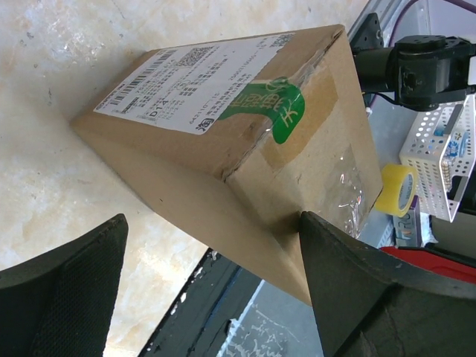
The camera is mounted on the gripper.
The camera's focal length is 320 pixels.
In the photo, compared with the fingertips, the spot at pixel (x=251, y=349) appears lower.
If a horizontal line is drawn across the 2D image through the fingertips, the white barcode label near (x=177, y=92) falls above it.
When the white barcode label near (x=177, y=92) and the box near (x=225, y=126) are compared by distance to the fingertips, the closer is the box.
